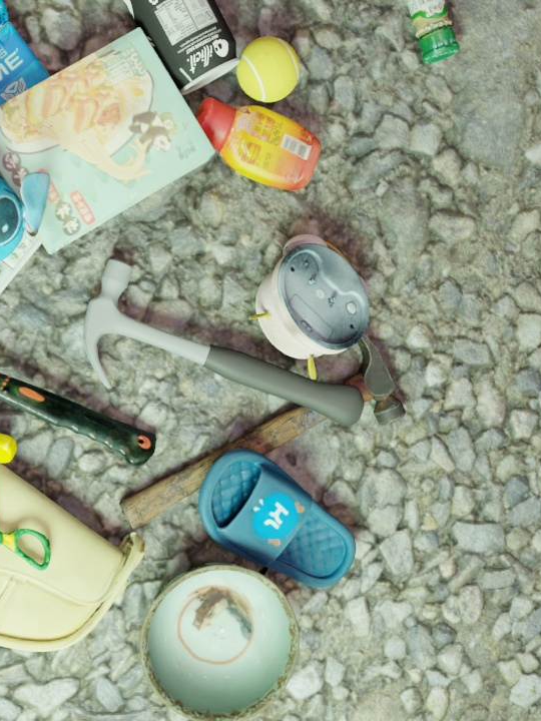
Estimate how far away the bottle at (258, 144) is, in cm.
96.6
